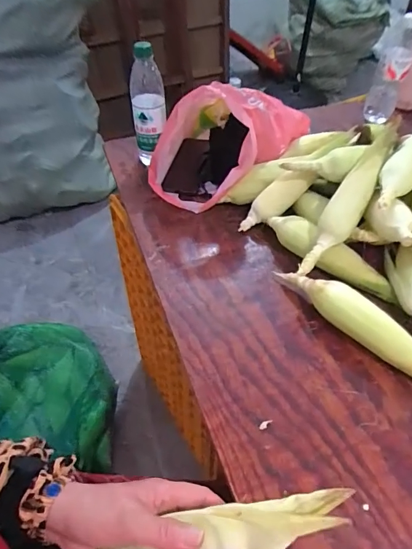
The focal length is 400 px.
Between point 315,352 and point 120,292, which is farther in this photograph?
point 120,292

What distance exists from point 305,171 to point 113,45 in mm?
1908

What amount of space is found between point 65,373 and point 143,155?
67.3 cm

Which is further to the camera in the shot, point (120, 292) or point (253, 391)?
point (120, 292)

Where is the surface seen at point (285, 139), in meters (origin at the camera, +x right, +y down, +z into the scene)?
(0.172, -0.294, 0.875)

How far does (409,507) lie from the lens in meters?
0.427

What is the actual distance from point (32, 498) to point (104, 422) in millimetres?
831

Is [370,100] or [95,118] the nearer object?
[370,100]

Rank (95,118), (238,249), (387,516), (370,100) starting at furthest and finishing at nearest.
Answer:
(95,118) → (370,100) → (238,249) → (387,516)

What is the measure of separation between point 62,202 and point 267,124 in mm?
1355

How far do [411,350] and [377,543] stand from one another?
0.730 ft

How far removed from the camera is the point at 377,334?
533 mm

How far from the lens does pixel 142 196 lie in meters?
0.816

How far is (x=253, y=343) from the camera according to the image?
1.847ft

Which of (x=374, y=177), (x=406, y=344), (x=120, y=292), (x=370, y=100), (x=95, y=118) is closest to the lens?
(x=406, y=344)

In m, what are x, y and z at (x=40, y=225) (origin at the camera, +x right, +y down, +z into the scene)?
(-0.768, -0.227, 1.874)

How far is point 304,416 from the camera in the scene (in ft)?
1.606

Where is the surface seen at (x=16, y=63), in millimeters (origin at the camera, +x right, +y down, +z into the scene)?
(-724, -809, 1548)

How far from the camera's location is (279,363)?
0.540 m

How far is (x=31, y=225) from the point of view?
1.857 m

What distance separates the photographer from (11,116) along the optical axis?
162.4 centimetres

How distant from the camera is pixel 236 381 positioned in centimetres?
52.7

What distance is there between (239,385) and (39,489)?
0.276 m
